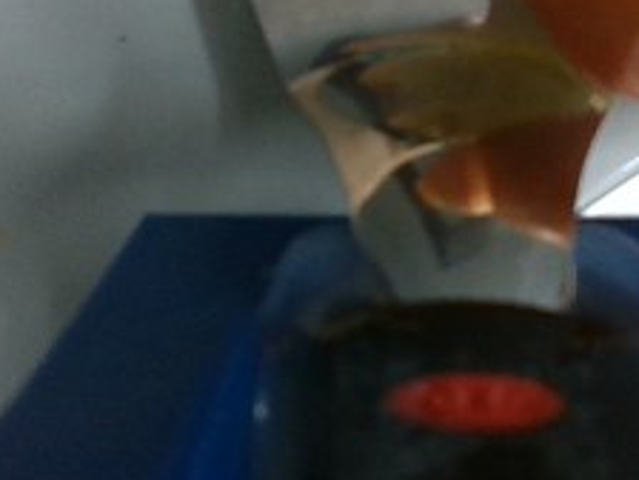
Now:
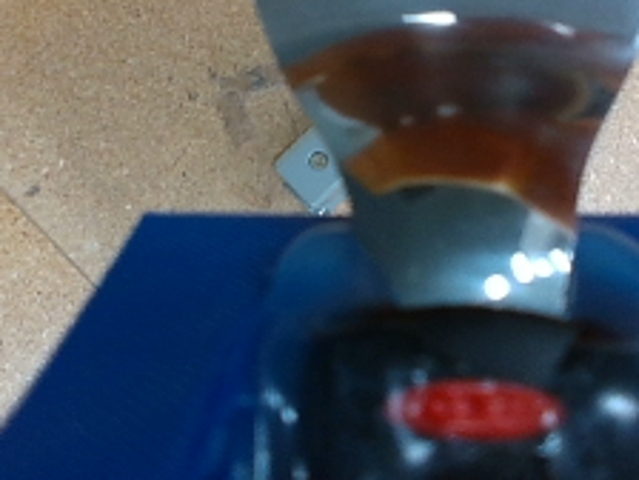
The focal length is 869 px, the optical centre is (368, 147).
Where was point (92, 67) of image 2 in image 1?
out of view
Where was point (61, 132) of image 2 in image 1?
out of view
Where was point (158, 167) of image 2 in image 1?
out of view
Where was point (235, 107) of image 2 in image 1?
out of view
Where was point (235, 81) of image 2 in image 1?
out of view
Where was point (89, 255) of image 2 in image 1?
out of view
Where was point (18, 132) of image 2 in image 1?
out of view
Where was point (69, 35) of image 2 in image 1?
out of view
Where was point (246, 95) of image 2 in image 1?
out of view
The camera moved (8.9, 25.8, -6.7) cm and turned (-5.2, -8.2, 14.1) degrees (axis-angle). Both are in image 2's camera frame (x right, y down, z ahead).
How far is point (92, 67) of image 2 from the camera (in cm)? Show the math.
Match in image 1: out of view, so can't triangulate
Estimated depth ≈ 37.7 cm
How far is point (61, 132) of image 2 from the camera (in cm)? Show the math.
Match in image 1: out of view, so can't triangulate
Estimated depth ≈ 37.2 cm
